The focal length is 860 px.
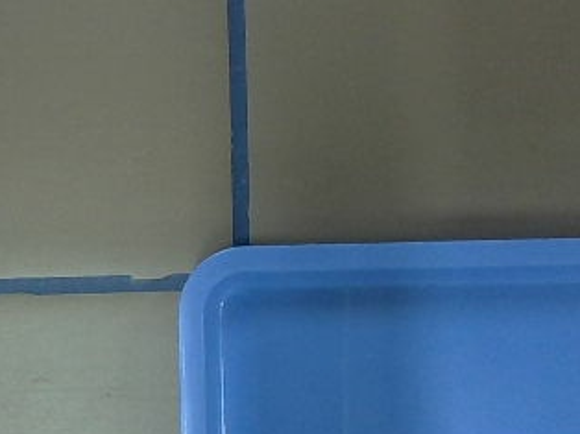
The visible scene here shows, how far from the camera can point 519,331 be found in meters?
0.511

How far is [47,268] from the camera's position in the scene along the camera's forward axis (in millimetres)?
484

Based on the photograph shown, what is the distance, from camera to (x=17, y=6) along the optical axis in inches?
19.20

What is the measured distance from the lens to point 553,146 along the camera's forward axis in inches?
20.43

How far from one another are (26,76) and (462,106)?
0.820 feet

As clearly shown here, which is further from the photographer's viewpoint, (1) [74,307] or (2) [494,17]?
(2) [494,17]

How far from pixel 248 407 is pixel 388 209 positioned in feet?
0.459

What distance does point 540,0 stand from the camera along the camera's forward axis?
0.521m

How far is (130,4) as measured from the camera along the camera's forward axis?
49.5cm

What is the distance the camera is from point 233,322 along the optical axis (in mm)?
493

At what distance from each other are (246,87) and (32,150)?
128 millimetres

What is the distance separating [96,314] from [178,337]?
0.049 m

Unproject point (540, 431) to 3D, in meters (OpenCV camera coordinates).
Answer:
(0.144, 0.125, 0.510)

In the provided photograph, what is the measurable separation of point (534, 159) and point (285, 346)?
6.99 inches

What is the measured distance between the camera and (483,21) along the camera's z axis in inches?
20.37

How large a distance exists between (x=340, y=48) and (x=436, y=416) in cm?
21.9

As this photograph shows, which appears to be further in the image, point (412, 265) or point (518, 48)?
point (518, 48)

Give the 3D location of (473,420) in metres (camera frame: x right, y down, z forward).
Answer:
(0.106, 0.118, 0.507)

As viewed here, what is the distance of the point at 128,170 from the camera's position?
49.1 centimetres

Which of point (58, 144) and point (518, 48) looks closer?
point (58, 144)

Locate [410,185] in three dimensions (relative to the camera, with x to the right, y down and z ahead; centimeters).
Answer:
(6.8, -1.7, 50.9)
